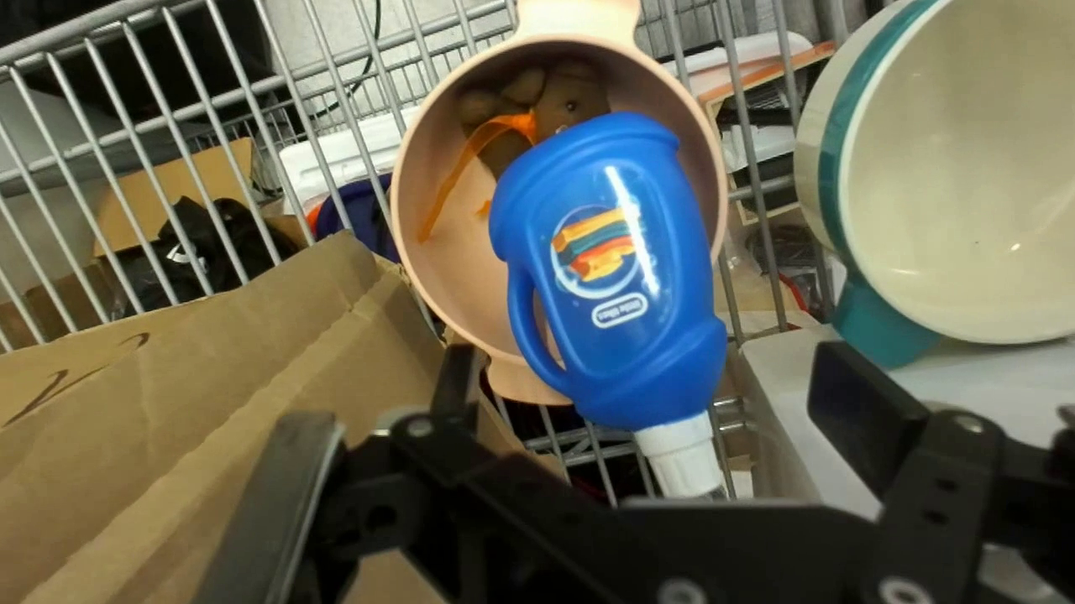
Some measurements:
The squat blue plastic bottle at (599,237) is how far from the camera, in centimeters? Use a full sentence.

The camera sees the squat blue plastic bottle at (599,237) at a depth of 19.4cm.

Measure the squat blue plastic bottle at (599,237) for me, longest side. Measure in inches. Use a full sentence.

The object referred to as the squat blue plastic bottle at (599,237) is roughly 4.6in long.

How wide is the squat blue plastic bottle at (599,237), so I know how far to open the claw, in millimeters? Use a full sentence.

The span of the squat blue plastic bottle at (599,237) from edge to edge is 70mm.

